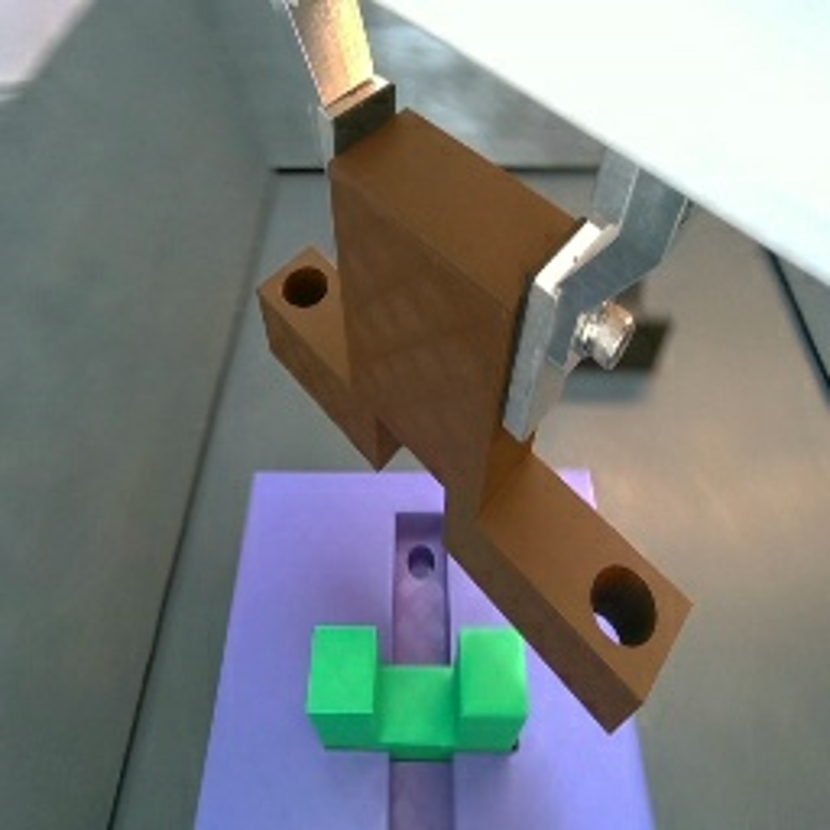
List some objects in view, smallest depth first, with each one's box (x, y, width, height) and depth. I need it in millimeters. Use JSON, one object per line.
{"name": "green U-shaped block", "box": [308, 626, 220, 136], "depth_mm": 228}
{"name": "purple base plate", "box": [198, 473, 457, 357], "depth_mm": 323}

